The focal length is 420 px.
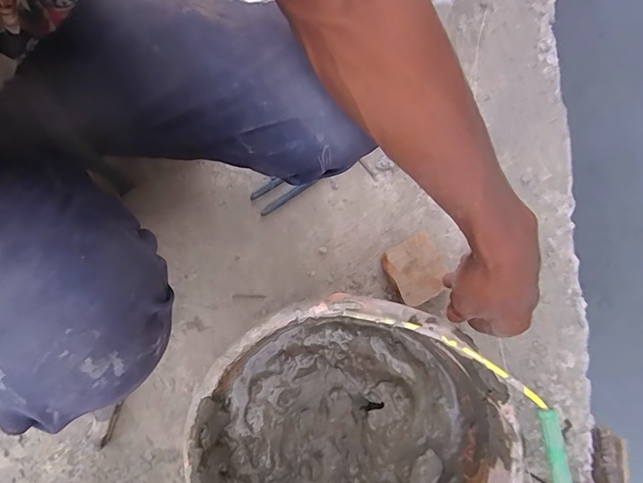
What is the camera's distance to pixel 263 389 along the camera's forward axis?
0.436m

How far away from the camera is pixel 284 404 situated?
0.440m

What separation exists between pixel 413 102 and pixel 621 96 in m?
1.475

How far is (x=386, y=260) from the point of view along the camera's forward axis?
0.603 m

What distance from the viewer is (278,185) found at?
0.626 m

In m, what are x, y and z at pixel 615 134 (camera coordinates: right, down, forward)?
(0.925, -0.343, 1.406)

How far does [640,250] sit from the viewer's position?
1.313 metres

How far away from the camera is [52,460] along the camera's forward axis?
549mm

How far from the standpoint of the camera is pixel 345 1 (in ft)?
0.837

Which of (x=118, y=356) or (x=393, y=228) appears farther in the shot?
(x=393, y=228)

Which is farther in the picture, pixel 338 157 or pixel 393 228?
pixel 393 228

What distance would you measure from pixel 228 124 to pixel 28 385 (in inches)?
8.98

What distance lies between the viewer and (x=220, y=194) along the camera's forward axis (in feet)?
2.051

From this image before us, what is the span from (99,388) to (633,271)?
152.3 centimetres

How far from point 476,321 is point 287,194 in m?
0.312

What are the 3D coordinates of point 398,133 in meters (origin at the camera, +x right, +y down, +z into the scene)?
(0.051, -0.073, 0.286)

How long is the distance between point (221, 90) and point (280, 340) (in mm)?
264

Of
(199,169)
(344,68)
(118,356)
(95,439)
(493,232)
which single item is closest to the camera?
(118,356)

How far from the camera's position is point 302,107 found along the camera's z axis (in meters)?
0.310

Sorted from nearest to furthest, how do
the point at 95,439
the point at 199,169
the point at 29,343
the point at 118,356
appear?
the point at 29,343
the point at 118,356
the point at 95,439
the point at 199,169

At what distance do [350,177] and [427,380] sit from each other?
12.31 inches

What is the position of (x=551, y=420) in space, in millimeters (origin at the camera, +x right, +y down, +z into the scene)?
(188, 147, 371)
